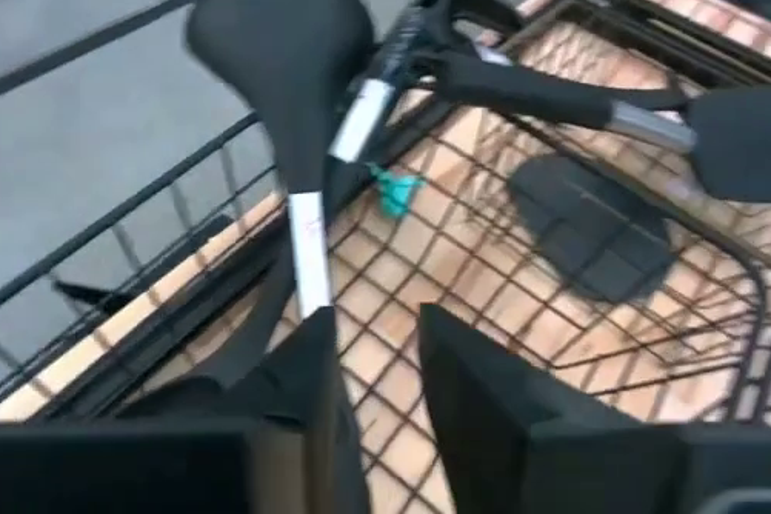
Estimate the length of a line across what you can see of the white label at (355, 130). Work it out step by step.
Actual span: about 4.0 cm
Edge pixels: (340, 159), (382, 82)
Span in pixels = sqrt((382 - 340)^2 + (159 - 82)^2) = 88 px
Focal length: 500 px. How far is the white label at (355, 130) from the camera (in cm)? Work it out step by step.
Depth = focal length * actual span / span in pixels = 500 * 4.0 / 88 = 22.7 cm
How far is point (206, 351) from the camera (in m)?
0.289
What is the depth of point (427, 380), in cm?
9.7
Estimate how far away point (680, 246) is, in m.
0.367
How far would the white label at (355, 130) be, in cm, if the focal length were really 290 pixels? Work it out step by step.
Depth = focal length * actual span / span in pixels = 290 * 4.0 / 88 = 13.2 cm
